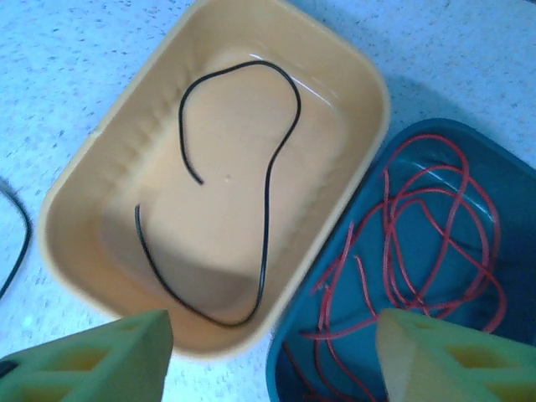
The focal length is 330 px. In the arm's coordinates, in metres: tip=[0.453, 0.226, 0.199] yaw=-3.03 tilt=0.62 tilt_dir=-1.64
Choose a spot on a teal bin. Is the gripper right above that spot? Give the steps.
Teal bin: pixel (511, 193)
Spot straight below the gripper: (245, 280)
Gap right in the image ≈ 0.216 m
Gap up in the image ≈ 0.068 m
Image right, in the arm's axes = (cos(yaw), sin(yaw)) = (cos(-3.03), sin(-3.03)) = (-0.994, -0.111)
Image up, in the arm's axes = (-sin(yaw), cos(yaw)) = (0.111, -0.994)
Move = gap right × image right + gap up × image up = 0.216 × (-0.994, -0.111) + 0.068 × (0.111, -0.994) = (-0.207, -0.092) m
Goal = tip + move = (0.453, 0.226) + (-0.207, -0.092) = (0.246, 0.134) m
Length of the move = √((-0.207)² + (-0.092)²) = 0.227 m
Lined up (within 0.02 m)? 0.227 ≥ 0.02, so no
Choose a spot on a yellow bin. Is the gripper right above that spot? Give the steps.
Yellow bin: pixel (110, 179)
Spot straight below the gripper: (245, 280)
Gap right in the image ≈ -0.104 m
Gap up in the image ≈ 0.078 m
Image right, in the arm's axes = (cos(yaw), sin(yaw)) = (cos(-3.03), sin(-3.03)) = (-0.994, -0.111)
Image up, in the arm's axes = (-sin(yaw), cos(yaw)) = (0.111, -0.994)
Move = gap right × image right + gap up × image up = -0.104 × (-0.994, -0.111) + 0.078 × (0.111, -0.994) = (0.112, -0.066) m
Goal = tip + move = (0.453, 0.226) + (0.112, -0.066) = (0.565, 0.160) m
Length of the move = √(0.112² + (-0.066)²) = 0.130 m
Lined up (within 0.02 m)? 0.130 ≥ 0.02, so no
